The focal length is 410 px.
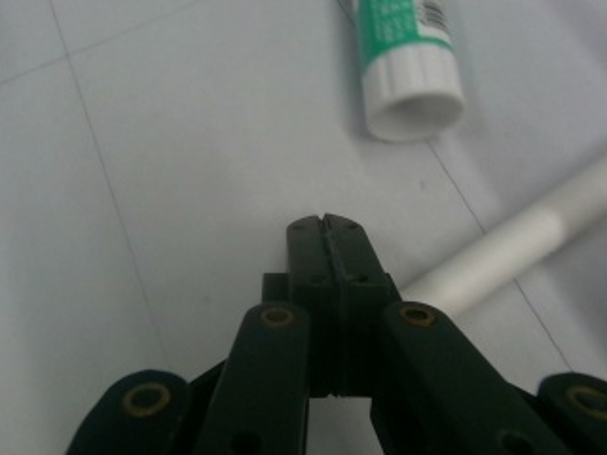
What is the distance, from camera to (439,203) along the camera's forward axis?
0.117 metres

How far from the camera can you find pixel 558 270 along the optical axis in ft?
0.363

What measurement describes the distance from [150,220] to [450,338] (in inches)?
3.51

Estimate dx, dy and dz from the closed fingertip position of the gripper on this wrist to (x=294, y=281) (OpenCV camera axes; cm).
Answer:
(-0.5, 0.4, -3.7)

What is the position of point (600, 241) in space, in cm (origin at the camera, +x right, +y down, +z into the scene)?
(7.8, 0.4, 11.2)

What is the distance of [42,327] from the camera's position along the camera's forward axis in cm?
11.2

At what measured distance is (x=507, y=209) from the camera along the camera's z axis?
0.116 m

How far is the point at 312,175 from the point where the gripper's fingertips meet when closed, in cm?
2.3

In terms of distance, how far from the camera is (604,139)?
12.1 cm

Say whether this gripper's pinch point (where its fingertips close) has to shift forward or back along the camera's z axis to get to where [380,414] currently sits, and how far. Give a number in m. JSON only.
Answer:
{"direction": "back", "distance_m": 0.040}

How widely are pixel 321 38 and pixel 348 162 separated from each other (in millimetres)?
45

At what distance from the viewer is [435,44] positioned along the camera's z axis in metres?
0.104

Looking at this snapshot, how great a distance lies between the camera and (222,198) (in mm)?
120

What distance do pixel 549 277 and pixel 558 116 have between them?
4.9 centimetres

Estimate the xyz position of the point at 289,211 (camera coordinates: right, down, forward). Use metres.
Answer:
(-0.004, -0.005, 0.119)

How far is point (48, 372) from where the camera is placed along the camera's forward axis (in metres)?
0.108

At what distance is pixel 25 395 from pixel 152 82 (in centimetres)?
10.0

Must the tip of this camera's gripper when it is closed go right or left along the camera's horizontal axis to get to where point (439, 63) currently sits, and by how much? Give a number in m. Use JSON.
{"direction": "right", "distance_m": 0.030}

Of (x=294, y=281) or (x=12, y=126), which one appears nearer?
(x=294, y=281)

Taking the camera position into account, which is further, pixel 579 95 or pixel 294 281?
pixel 579 95

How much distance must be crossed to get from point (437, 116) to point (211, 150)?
0.065 metres

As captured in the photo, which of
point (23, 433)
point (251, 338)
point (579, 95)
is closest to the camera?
point (251, 338)

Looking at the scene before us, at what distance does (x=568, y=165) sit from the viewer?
11.9 cm

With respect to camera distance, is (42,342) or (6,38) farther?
(6,38)

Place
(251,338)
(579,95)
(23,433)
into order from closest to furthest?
1. (251,338)
2. (23,433)
3. (579,95)

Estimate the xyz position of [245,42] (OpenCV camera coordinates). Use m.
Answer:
(-0.019, -0.062, 0.136)

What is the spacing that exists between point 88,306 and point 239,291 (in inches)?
1.70
